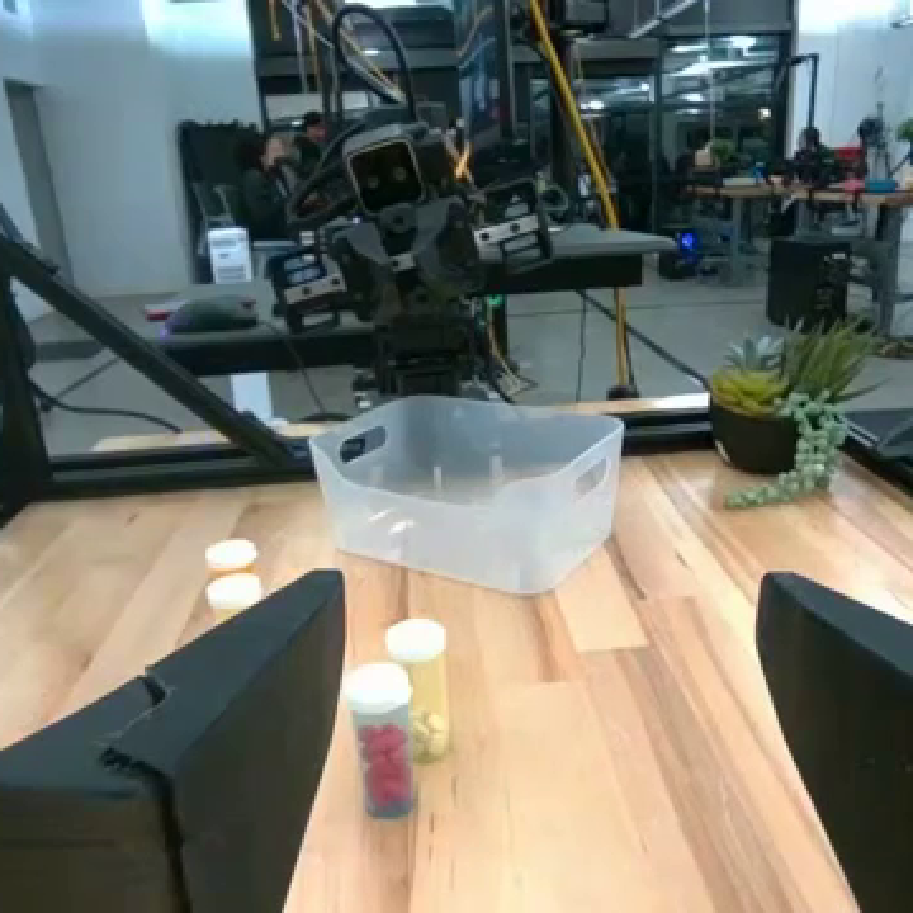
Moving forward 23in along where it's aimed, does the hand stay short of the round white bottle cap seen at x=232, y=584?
no

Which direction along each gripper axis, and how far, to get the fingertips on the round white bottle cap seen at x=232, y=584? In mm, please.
You'd move 141mm left, 153mm down and 282mm forward.

